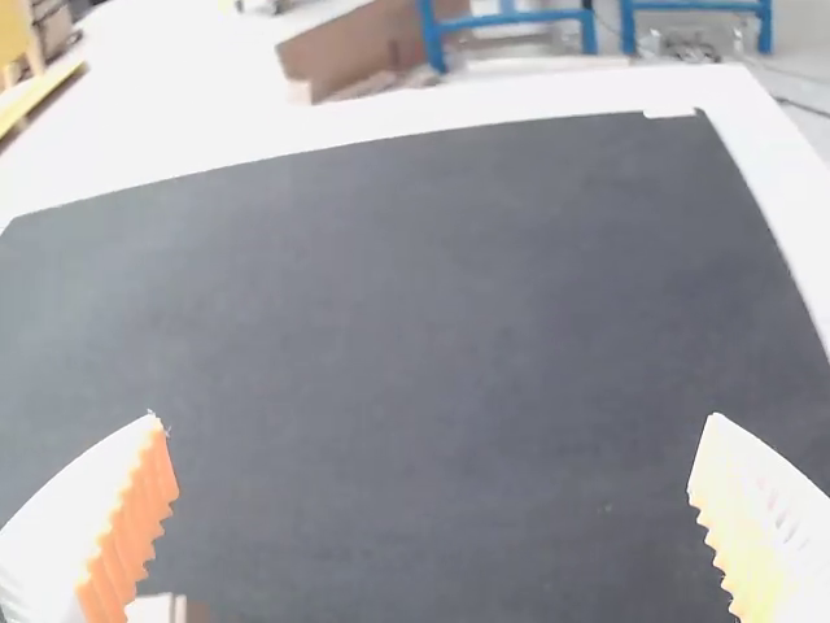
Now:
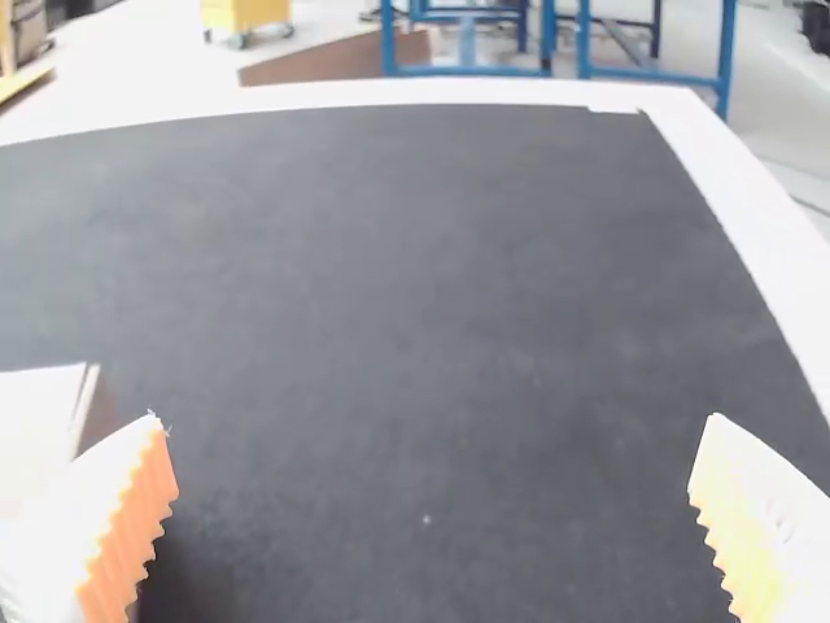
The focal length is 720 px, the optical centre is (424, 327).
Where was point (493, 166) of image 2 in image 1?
[551, 209]
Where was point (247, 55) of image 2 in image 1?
[283, 21]
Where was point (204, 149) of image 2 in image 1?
[247, 208]
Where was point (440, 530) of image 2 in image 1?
out of view
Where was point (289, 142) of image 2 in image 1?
[336, 191]
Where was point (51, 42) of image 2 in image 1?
[78, 33]
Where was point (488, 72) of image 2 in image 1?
[529, 17]
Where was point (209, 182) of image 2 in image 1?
[258, 255]
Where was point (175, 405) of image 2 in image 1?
[262, 557]
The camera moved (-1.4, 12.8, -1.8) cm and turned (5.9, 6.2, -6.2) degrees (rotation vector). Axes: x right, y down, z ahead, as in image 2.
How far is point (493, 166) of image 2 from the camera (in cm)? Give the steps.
Same point in image 1: (551, 209)
Lens distortion: small
Corrected for the turn = (551, 209) rotated by (-5.9, -6.2, 6.2) degrees = (479, 295)
Parallax in y = 295 − 166 = 129 px
Pixels from centre = 295 − 327 = -32 px
Depth = (focal length × move down − pixels from centre × move ahead) ÷ parallax = (720 × 12.8 − (-32) × (-1.8)) ÷ 129 = (9216 − 57.6) ÷ 129 = 9158.4 ÷ 129 = 71.0 cm
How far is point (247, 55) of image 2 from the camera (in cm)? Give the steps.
Same point in image 1: (283, 21)
Lens distortion: too large to triangulate
Depth ≈ 431.3 cm
